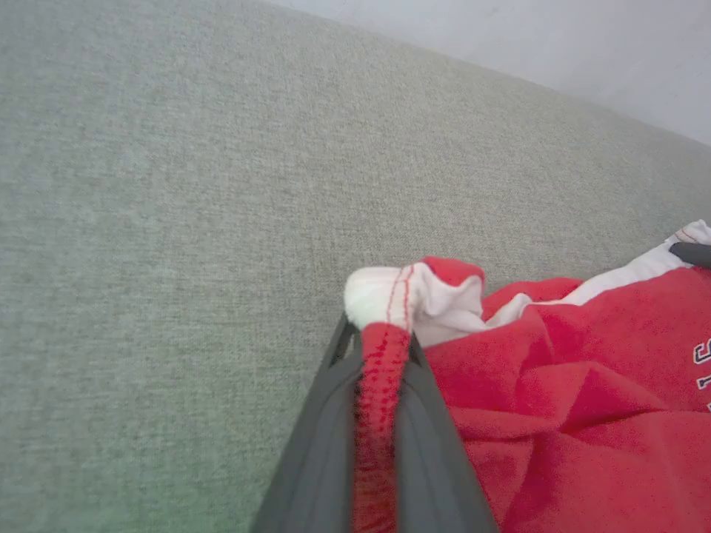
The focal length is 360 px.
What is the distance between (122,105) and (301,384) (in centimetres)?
13.2

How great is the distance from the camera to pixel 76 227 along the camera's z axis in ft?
0.407

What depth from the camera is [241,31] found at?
0.195m

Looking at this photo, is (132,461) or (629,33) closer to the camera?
(132,461)

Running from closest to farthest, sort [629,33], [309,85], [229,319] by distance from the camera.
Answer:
[229,319]
[309,85]
[629,33]

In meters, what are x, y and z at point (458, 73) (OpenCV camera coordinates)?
(0.067, -0.126, 0.230)

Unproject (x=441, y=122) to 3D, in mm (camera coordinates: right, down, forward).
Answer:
(48, -80, 197)

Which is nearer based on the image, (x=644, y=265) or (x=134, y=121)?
(x=134, y=121)

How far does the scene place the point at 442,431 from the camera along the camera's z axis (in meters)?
0.061

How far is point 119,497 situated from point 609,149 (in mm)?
306

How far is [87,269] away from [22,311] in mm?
19

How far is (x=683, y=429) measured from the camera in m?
0.134

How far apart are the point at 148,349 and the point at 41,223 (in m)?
0.055

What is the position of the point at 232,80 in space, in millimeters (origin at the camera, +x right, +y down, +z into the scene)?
(-57, -88, 174)

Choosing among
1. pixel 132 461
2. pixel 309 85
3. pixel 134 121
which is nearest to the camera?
pixel 132 461

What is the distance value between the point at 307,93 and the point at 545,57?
38.1 centimetres

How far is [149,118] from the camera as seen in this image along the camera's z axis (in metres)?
0.152

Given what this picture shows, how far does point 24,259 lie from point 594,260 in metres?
0.231

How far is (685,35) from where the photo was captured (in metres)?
0.387

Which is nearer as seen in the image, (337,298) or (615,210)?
(337,298)

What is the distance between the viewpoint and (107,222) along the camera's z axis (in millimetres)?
127

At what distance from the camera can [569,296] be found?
0.519 ft

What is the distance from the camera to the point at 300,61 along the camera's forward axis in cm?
19.3
